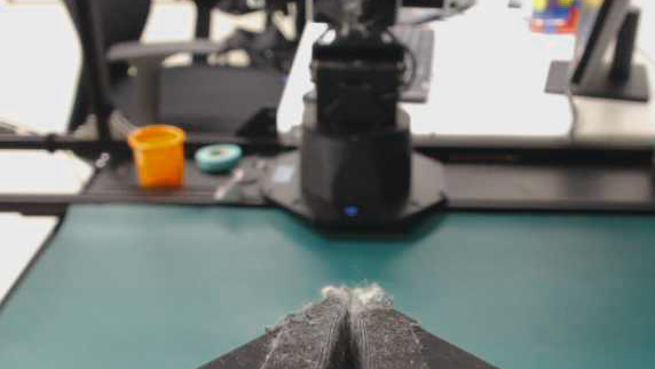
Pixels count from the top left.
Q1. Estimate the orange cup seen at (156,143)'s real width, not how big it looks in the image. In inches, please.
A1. 2.2

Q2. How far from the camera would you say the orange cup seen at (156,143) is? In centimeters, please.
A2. 88.0

